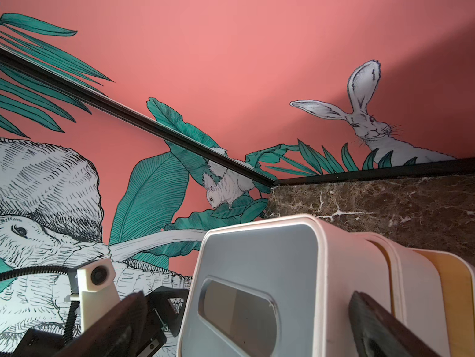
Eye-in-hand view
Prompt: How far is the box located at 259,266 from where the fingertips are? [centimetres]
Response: 4.2cm

